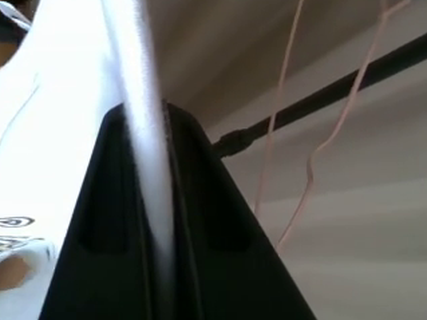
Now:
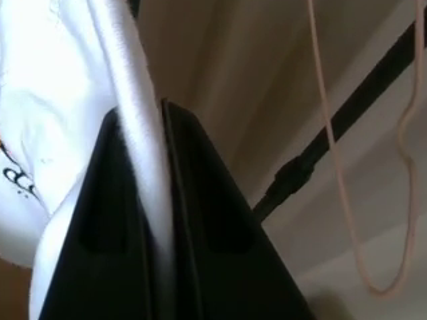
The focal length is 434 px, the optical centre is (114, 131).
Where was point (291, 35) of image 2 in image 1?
[276, 17]
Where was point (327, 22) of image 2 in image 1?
[309, 18]
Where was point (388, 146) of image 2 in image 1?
[318, 135]
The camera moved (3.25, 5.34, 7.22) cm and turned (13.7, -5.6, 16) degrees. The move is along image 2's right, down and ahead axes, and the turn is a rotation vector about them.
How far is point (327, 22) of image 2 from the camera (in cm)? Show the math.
Match in image 1: (309, 18)
Lens distortion: small
Without the rotation = (309, 18) rotated by (-13.7, 5.6, -16) degrees = (326, 66)
Parallax in y = 66 - 22 = 44 px
Pixels from centre = 66 - 131 = -65 px
Depth = (focal length * move down - pixels from centre * move ahead) / parallax = (434 * 5.34 - (-65) * 7.22) / 44 = (2317.56 - (-469.3)) / 44 = 2786.86 / 44 = 63.3 cm
